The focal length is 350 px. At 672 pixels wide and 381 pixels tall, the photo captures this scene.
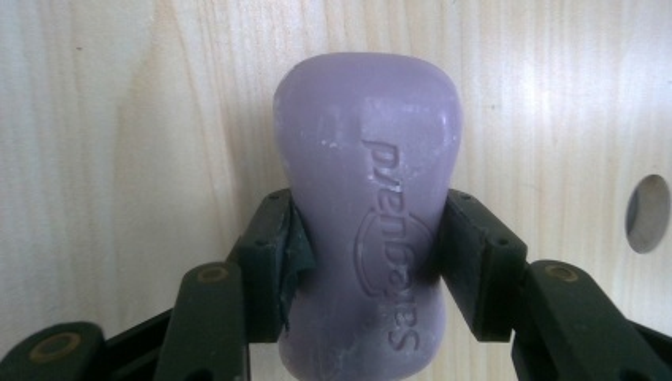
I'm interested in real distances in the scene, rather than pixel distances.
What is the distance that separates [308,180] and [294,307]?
34 millimetres

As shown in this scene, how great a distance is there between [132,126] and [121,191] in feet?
0.065

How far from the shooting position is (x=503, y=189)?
164mm

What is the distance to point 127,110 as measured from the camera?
0.101 meters

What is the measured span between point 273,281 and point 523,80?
0.152 meters

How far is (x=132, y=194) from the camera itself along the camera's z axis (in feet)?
0.342

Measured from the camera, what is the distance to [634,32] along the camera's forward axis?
186 mm

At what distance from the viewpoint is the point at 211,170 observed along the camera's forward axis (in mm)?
112

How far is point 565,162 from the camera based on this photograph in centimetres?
17.9

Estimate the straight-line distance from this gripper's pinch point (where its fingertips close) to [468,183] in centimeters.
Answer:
6.7

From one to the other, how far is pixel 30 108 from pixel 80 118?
0.036 feet

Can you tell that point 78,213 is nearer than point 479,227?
No

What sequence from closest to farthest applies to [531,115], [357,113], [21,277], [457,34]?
[357,113] → [21,277] → [457,34] → [531,115]

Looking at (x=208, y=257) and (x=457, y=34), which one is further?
(x=457, y=34)

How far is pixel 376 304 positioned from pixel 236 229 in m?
0.058

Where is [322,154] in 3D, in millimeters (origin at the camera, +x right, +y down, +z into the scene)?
(-3, -8, 75)

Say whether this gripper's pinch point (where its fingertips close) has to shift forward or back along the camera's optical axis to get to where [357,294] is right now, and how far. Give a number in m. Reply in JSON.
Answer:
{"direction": "back", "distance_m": 0.031}

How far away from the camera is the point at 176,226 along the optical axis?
4.35 inches

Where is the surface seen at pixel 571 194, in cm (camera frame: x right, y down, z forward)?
(12.7, 0.2, 18.5)

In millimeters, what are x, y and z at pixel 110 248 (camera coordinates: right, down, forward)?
(-68, 18, 104)

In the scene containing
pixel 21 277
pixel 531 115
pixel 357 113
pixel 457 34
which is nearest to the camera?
pixel 357 113

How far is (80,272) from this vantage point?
102 mm

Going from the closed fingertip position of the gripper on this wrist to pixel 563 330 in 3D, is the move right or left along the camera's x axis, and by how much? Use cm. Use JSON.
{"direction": "right", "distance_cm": 2.6}

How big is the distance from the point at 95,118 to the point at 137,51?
23 millimetres

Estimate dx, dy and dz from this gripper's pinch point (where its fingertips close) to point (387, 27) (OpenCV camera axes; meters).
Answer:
(0.011, -0.068, 0.017)

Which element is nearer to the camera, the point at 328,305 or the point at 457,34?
the point at 328,305

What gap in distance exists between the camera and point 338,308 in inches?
3.24
